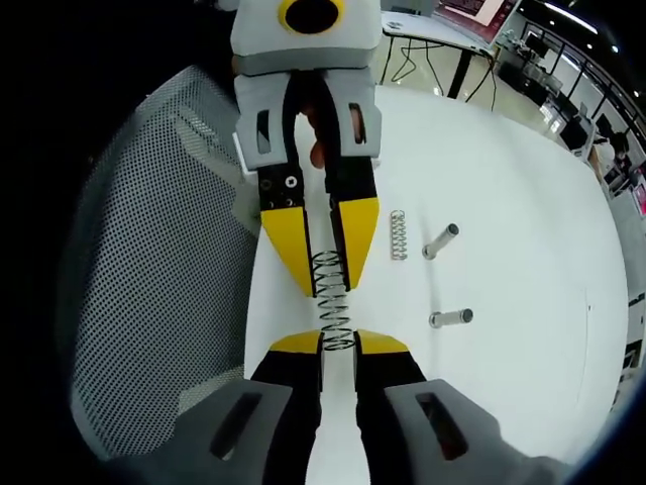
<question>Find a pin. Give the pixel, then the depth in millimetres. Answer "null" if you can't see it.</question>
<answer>[439, 240], 180 mm</answer>
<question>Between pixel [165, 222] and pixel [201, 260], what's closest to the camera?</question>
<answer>Pixel [165, 222].</answer>
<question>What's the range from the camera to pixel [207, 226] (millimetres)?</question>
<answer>190 mm.</answer>
